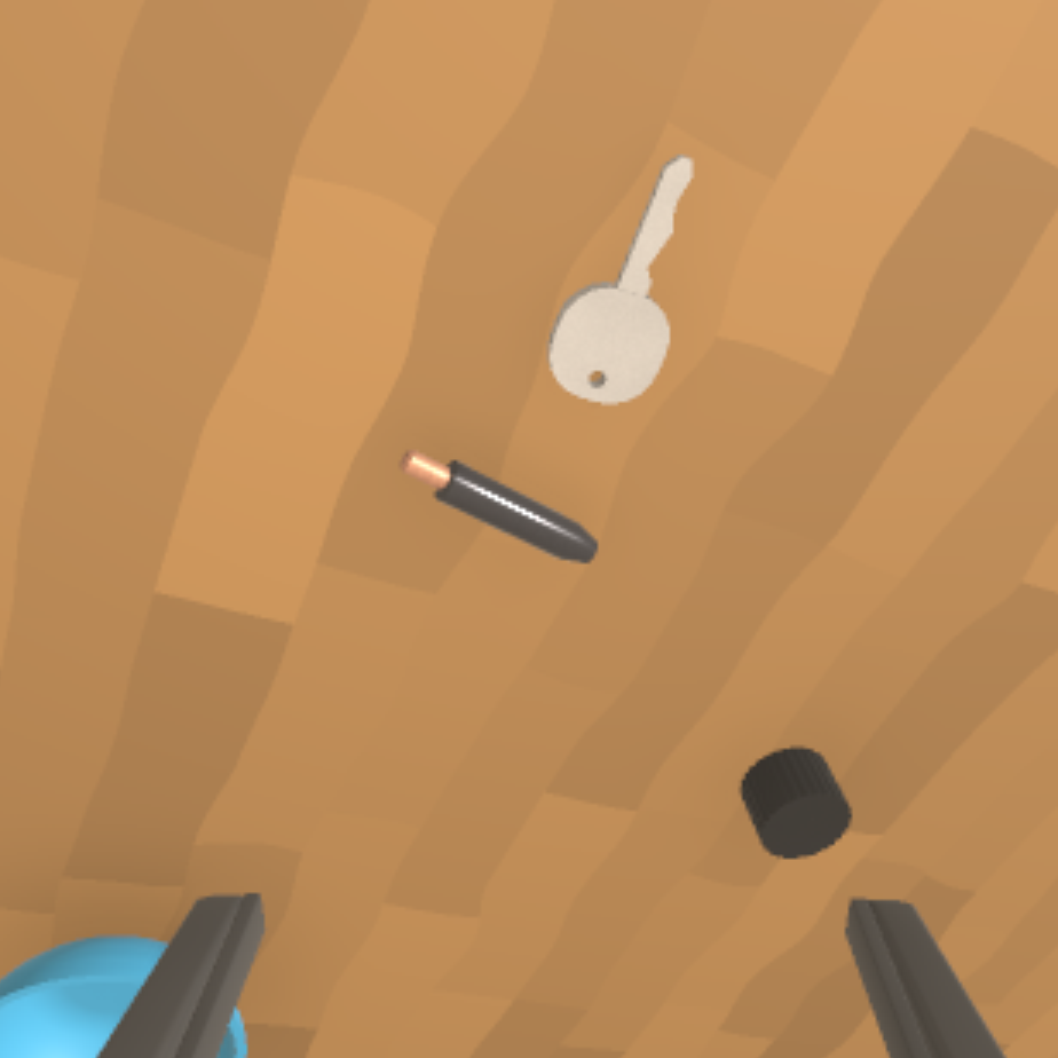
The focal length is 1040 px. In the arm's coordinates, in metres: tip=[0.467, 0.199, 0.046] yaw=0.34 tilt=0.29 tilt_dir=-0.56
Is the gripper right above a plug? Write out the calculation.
Plug: pixel (503, 506)
Going straight down, the gripper lands at: (464, 481)
Error right in the picture ~ 0.008 m
Error up in the picture ~ -0.007 m
Picture right, in the arm's axes = (cos(yaw), sin(yaw)) = (cos(0.34), sin(0.34)) = (0.943, 0.333)
Picture up, in the arm's axes = (-sin(yaw), cos(yaw)) = (-0.333, 0.943)
Move = error right * picture right + error up * picture up = 0.008 * (0.943, 0.333) + (-0.007) * (-0.333, 0.943) = (0.010, -0.004) m
New position = tip + move = (0.467, 0.199) + (0.010, -0.004) = (0.477, 0.195) m
Length of the move = sqrt(0.010**2 + (-0.004)**2) = 0.011 m
Lined up (within 0.02 m)? 0.011 < 0.02, so yes
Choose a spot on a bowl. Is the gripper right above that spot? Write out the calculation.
Bowl: pixel (63, 1028)
Going straight down, the gripper lands at: (464, 481)
Error right in the picture ~ -0.137 m
Error up in the picture ~ -0.185 m
Picture right, in the arm's axes = (cos(yaw), sin(yaw)) = (cos(0.34), sin(0.34)) = (0.943, 0.333)
Picture up, in the arm's axes = (-sin(yaw), cos(yaw)) = (-0.333, 0.943)
Move = error right * picture right + error up * picture up = -0.137 * (0.943, 0.333) + (-0.185) * (-0.333, 0.943) = (-0.068, -0.220) m
New position = tip + move = (0.467, 0.199) + (-0.068, -0.220) = (0.399, -0.021) m
Length of the move = sqrt((-0.068)**2 + (-0.220)**2) = 0.230 m
Lined up (within 0.02 m)? 0.230 >= 0.02, so no
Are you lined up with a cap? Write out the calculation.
Cap: pixel (795, 802)
Going straight down, the gripper lands at: (464, 481)
Error right in the picture ~ 0.090 m
Error up in the picture ~ -0.110 m
Picture right, in the arm's axes = (cos(yaw), sin(yaw)) = (cos(0.34), sin(0.34)) = (0.943, 0.333)
Picture up, in the arm's axes = (-sin(yaw), cos(yaw)) = (-0.333, 0.943)
Move = error right * picture right + error up * picture up = 0.090 * (0.943, 0.333) + (-0.110) * (-0.333, 0.943) = (0.121, -0.074) m
New position = tip + move = (0.467, 0.199) + (0.121, -0.074) = (0.588, 0.125) m
Length of the move = sqrt(0.121**2 + (-0.074)**2) = 0.142 m
Lined up (within 0.02 m)? 0.142 >= 0.02, so no
